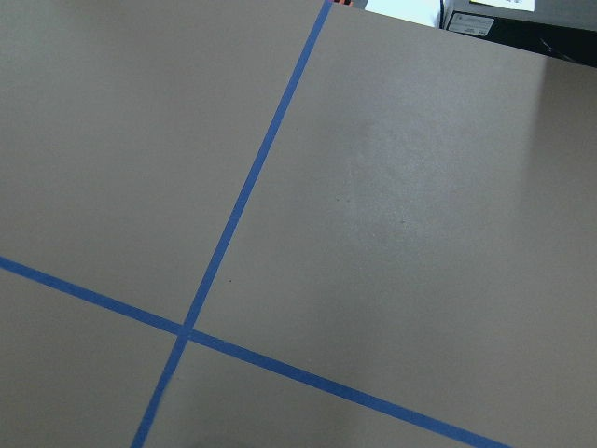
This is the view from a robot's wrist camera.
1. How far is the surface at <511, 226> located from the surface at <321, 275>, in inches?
7.5
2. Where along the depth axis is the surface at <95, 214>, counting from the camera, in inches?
17.0
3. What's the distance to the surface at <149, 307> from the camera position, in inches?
15.8
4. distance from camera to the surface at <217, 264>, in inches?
16.2
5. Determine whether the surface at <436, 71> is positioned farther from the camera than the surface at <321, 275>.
Yes.
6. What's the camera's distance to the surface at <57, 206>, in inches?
17.1
